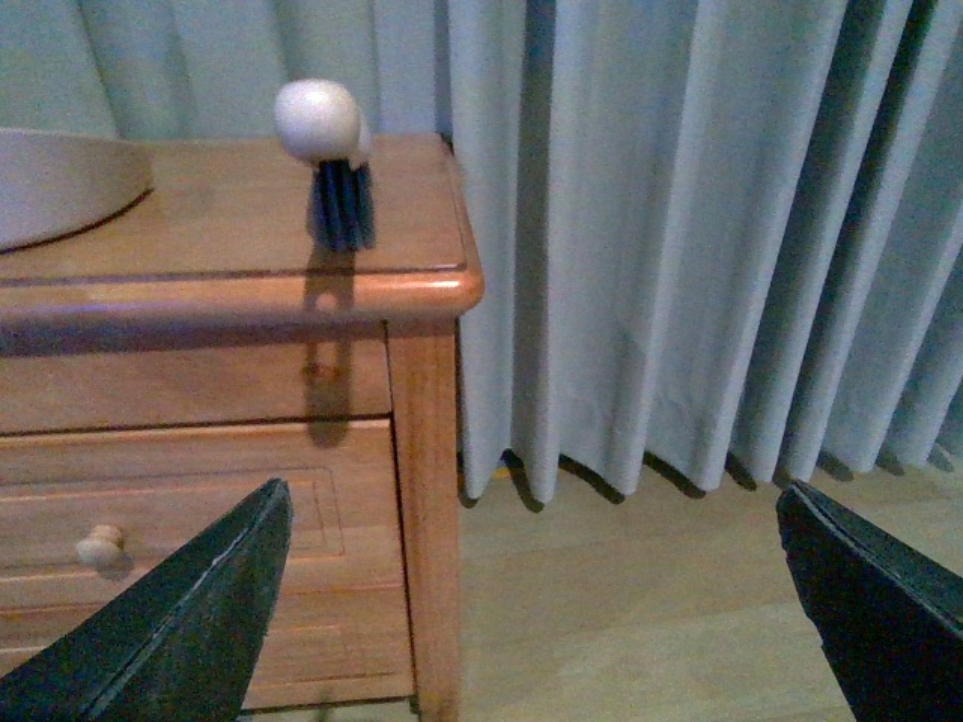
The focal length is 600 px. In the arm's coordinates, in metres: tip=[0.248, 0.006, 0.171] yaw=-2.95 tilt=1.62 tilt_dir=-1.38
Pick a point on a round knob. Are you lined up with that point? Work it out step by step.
Round knob: at (101, 545)
Where the gripper would land if lowered straight down: below the image
Gap right in the image ≈ -0.265 m
Gap up in the image ≈ 0.213 m
Image right, in the arm's axes = (cos(yaw), sin(yaw)) = (cos(-2.95), sin(-2.95)) = (-0.982, -0.190)
Image up, in the arm's axes = (-sin(yaw), cos(yaw)) = (0.190, -0.982)
Move = gap right × image right + gap up × image up = -0.265 × (-0.982, -0.190) + 0.213 × (0.190, -0.982) = (0.301, -0.159) m
New position = tip + move = (0.248, 0.006) + (0.301, -0.159) = (0.549, -0.153) m
Distance to move = √(0.301² + (-0.159)²) = 0.340 m
Lined up (within 0.02 m)? 0.340 ≥ 0.02, so no
